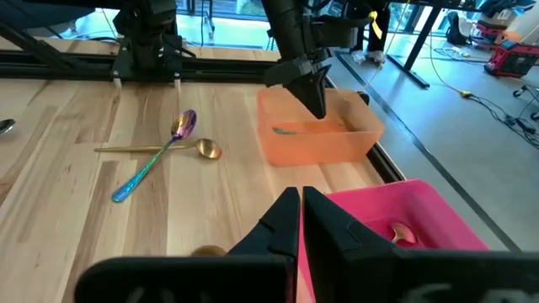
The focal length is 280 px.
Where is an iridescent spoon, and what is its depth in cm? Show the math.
Position in the image: (186, 121)
Edges: (118, 202), (194, 113)
Size in the image = sqrt((194 - 118)**2 + (202 - 113)**2) = 117 px
True size ~ 17.0 cm
Distance = focal length * true size / size in the image = 280 * 17.0 / 117 = 40.7 cm
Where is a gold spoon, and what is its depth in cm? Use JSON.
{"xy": [208, 148], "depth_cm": 41.4}
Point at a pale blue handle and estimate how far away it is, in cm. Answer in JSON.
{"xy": [122, 193], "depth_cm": 34.0}
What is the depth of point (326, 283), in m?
0.071
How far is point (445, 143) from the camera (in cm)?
211.2
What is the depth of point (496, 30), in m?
3.951
